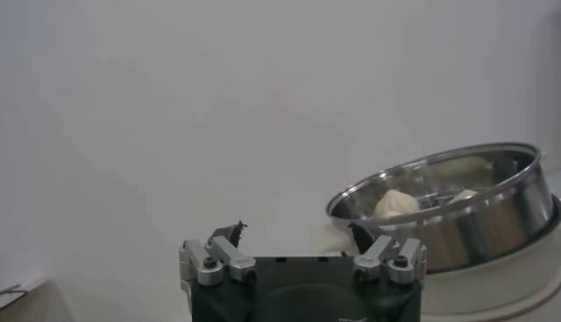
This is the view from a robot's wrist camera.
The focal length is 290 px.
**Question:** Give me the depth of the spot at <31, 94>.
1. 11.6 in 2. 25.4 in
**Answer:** 2

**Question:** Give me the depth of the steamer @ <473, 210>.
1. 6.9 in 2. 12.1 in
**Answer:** 2

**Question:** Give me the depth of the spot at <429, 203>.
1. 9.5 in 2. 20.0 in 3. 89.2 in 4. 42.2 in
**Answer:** 2

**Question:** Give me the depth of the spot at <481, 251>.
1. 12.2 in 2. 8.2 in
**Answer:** 1

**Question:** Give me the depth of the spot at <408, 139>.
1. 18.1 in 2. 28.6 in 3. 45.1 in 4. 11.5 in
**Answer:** 2

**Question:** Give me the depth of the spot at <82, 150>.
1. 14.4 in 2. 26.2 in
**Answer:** 2

